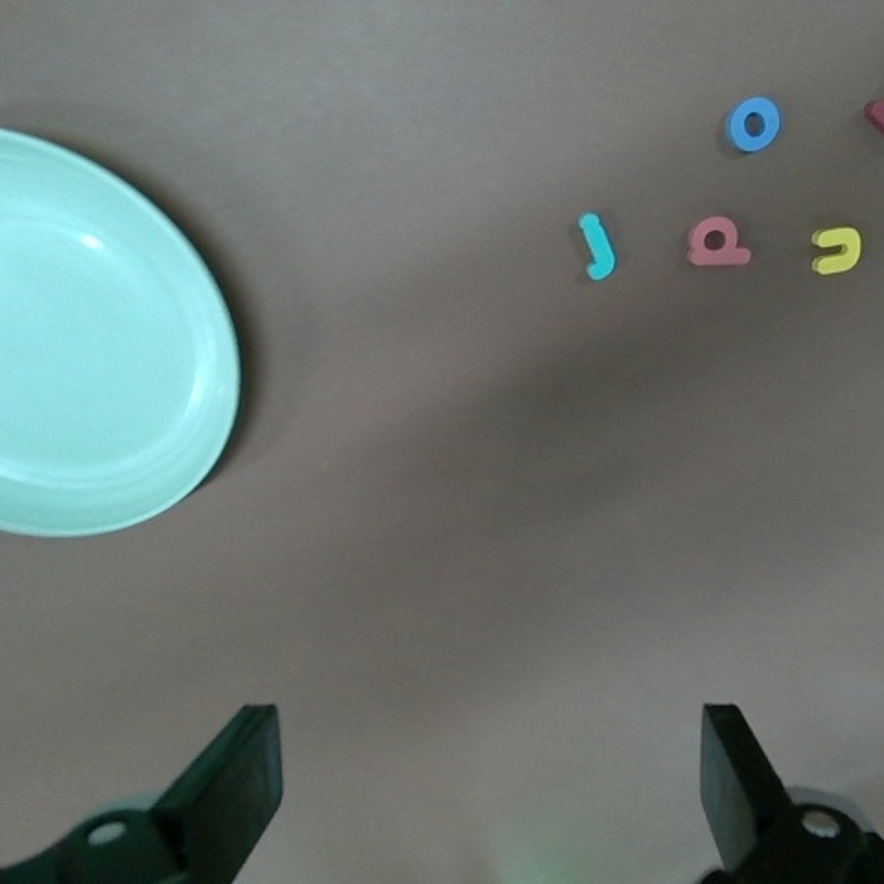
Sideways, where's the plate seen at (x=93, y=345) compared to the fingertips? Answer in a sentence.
The sideways correction needed to align the end effector with the plate seen at (x=93, y=345) is 21.4 centimetres left.
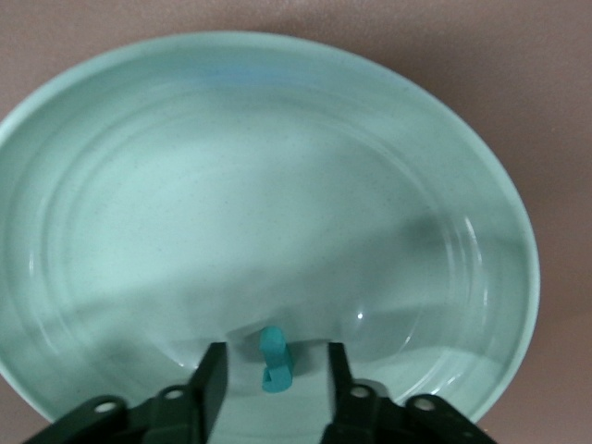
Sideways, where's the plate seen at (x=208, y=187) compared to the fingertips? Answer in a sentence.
The sideways correction needed to align the end effector with the plate seen at (x=208, y=187) is 2.1 centimetres left.
